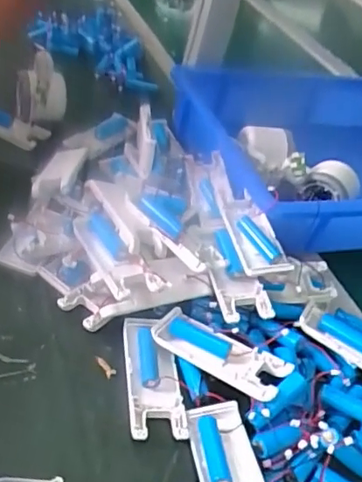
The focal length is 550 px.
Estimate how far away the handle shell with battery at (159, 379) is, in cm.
41.8
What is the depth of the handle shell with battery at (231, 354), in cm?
42.6
